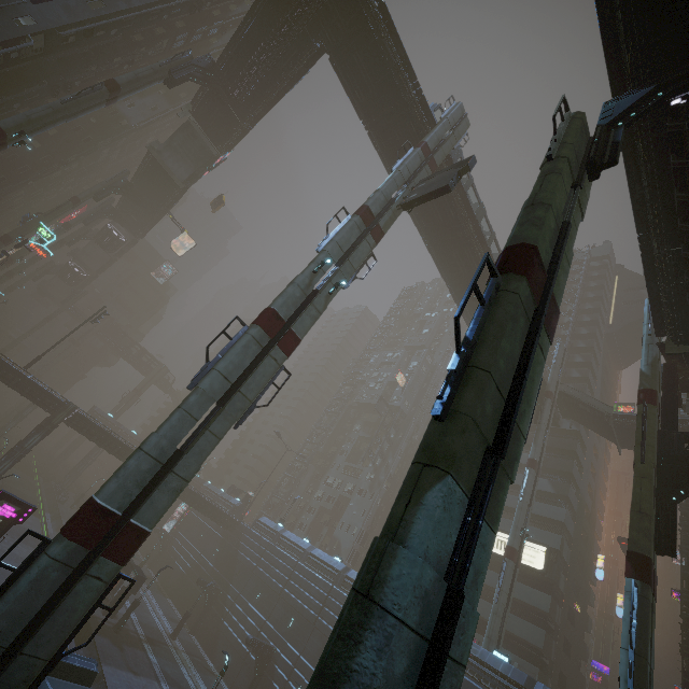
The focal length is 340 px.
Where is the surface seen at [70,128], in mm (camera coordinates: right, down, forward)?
(-36684, -28900, 46125)

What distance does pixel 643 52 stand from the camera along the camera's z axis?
1129 centimetres

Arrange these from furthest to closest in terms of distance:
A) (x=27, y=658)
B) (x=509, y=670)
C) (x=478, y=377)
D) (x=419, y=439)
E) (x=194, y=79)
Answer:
(x=419, y=439) > (x=194, y=79) > (x=509, y=670) > (x=27, y=658) > (x=478, y=377)

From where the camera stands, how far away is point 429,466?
4.84 metres

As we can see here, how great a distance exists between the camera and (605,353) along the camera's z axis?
186 feet

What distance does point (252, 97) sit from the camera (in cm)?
3297

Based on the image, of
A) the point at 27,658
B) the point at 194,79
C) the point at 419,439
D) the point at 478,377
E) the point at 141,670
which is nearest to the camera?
the point at 478,377

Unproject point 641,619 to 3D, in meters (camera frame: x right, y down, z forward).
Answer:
(11.39, 10.57, 13.23)

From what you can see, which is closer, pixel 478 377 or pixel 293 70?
pixel 478 377

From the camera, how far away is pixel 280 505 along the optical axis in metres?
64.1

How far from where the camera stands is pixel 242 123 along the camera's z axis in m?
35.9

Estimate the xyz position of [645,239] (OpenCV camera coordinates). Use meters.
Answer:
(13.66, -4.77, 15.64)

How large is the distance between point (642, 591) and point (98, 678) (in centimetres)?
3270

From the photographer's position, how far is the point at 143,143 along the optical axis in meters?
67.3

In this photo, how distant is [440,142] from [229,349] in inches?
881

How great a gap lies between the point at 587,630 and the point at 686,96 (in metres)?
55.7

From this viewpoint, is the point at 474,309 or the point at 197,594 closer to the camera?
the point at 474,309

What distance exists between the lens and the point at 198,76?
32438 mm

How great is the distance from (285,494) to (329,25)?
66585mm

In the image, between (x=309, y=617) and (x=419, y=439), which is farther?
(x=419, y=439)

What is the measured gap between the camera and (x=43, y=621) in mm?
9398

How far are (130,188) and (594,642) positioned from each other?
100786 millimetres

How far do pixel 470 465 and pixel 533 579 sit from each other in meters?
43.1
